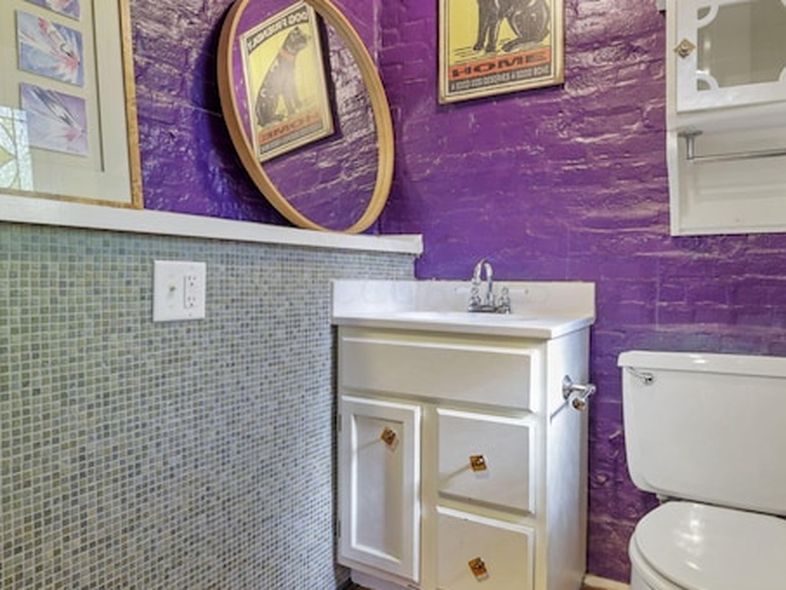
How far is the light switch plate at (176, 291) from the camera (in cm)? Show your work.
Edges: (178, 260), (178, 321)
True span ~ 13.7 cm
Span in pixels = 321 - 260 = 61 px
Focal length ~ 500 px
Depth = focal length * true span / span in pixels = 500 * 13.7 / 61 = 112.3 cm
